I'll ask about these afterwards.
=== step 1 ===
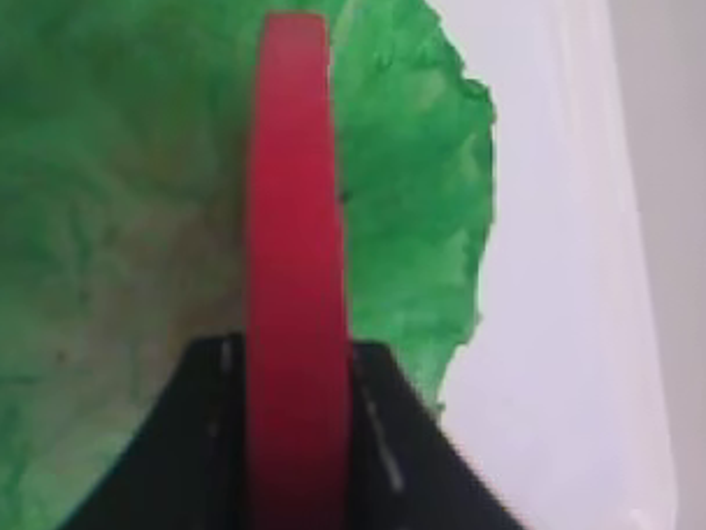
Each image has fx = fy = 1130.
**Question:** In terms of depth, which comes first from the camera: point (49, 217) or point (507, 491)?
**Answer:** point (49, 217)

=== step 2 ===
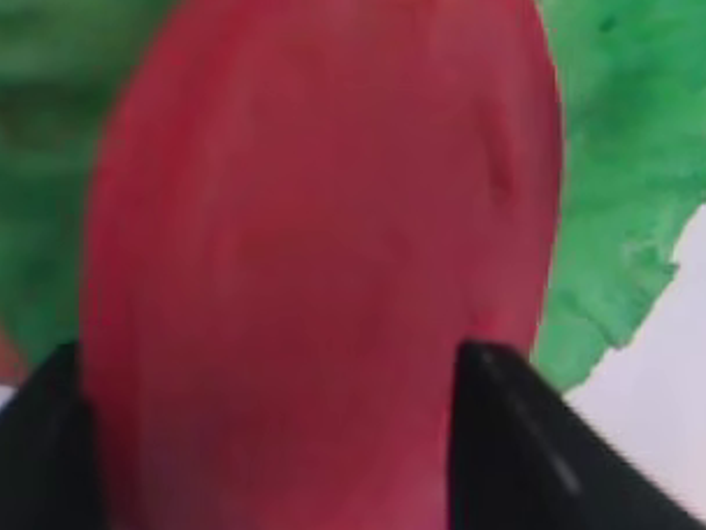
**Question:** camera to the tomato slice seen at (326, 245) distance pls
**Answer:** about 11.3 centimeters

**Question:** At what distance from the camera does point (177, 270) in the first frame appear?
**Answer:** about 15.4 centimeters

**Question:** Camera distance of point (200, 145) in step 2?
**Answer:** about 9.9 centimeters

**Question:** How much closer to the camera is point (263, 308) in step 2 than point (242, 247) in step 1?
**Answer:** 4.9 centimeters

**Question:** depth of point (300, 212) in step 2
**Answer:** about 10.9 centimeters

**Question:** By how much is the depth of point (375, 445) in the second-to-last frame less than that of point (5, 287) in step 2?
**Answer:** 3.8 centimeters

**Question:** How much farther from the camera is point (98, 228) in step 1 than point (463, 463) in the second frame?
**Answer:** 3.1 centimeters

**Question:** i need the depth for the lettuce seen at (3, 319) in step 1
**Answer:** about 14.5 centimeters

